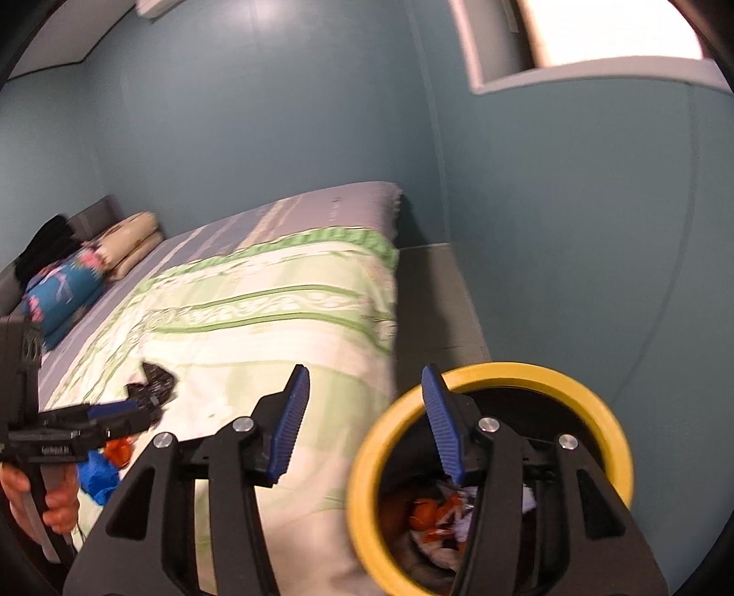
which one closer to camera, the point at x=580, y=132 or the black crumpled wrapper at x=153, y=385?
The point at x=580, y=132
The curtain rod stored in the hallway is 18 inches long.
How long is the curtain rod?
The curtain rod is 18 inches long.
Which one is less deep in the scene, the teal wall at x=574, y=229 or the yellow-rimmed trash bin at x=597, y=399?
The yellow-rimmed trash bin
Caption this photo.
Gripper beside a bed and bin
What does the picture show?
A gripper with two blue-padded fingers is in front of a bed with a green and white cover and a yellow-rimmed bin, while a hand holds another gripper at the left.
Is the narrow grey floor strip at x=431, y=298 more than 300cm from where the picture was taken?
Nope
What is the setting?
A bedroom with blue-green walls
